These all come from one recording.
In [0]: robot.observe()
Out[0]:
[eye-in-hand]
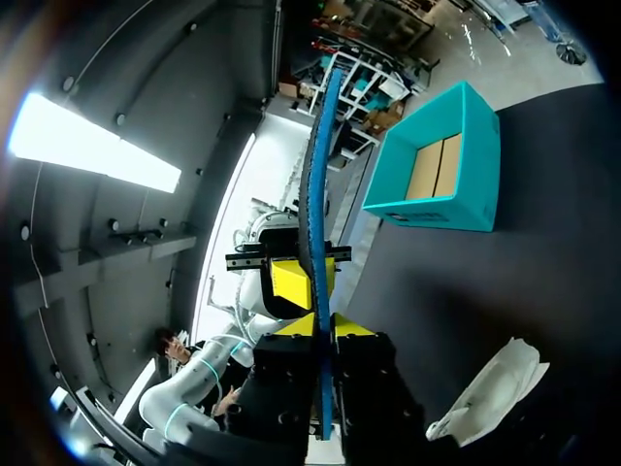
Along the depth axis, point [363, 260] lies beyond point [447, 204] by 0.51 meters.
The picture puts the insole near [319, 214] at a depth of 0.09 meters.
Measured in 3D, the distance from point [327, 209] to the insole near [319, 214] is 1.70 meters.
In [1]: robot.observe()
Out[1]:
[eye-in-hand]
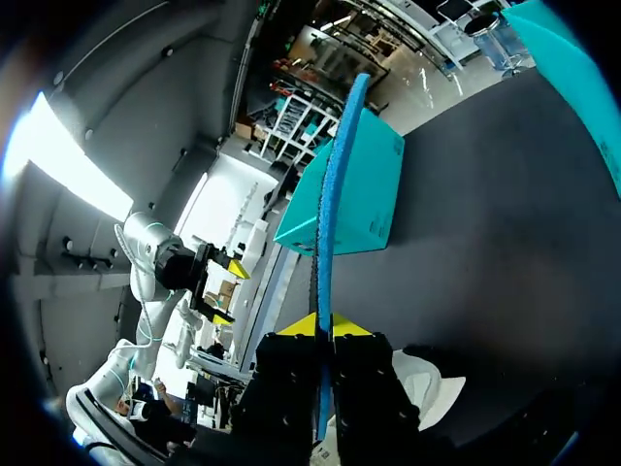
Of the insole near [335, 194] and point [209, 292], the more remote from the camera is point [209, 292].
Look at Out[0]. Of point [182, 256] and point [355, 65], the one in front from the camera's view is point [355, 65].
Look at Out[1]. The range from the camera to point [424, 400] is 0.12 meters.
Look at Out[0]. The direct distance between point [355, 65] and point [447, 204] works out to 3.21 meters.
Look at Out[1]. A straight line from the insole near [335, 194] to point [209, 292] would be 4.53 meters long.
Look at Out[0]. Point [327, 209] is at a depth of 1.77 meters.
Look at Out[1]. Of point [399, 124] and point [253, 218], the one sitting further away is point [253, 218].
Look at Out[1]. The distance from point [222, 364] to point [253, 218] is 3.41 meters.
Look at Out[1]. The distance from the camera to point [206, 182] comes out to 4.10 meters.
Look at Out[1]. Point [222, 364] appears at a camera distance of 1.63 meters.
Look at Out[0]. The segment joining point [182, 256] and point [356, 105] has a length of 5.16 meters.
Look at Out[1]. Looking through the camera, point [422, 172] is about 0.36 meters away.
